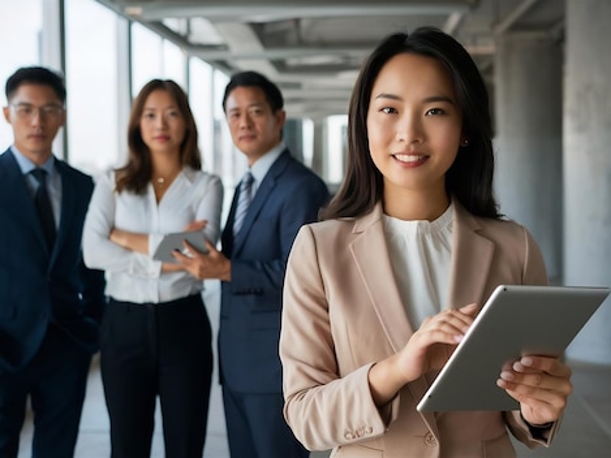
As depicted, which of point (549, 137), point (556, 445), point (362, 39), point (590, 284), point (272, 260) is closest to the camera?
point (272, 260)

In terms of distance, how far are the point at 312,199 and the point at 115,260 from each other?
819 mm

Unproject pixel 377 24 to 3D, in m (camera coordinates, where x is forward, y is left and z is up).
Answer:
(13.15, -1.21, 3.46)

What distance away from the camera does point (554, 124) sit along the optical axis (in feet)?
39.6

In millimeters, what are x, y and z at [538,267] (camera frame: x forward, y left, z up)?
(1559, -466, -77)

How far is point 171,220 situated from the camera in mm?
3126

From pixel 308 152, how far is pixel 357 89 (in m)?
25.4

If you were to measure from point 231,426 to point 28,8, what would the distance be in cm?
404

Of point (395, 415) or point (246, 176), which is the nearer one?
point (395, 415)

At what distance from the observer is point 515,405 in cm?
141

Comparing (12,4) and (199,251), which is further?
(12,4)

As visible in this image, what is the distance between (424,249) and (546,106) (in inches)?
440

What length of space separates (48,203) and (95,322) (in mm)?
533

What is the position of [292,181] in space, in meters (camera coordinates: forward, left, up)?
(2.86, 0.05, 0.17)

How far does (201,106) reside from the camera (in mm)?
13561

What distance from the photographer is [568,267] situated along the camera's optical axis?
22.6 ft

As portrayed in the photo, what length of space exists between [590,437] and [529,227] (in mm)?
7543

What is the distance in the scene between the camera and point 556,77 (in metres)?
12.3

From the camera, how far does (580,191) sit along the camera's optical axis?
658 centimetres

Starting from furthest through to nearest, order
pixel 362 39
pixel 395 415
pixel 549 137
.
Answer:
pixel 362 39 > pixel 549 137 > pixel 395 415

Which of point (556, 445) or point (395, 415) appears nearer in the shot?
point (395, 415)

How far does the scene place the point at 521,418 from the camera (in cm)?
148

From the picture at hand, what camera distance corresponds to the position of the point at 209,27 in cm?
1134
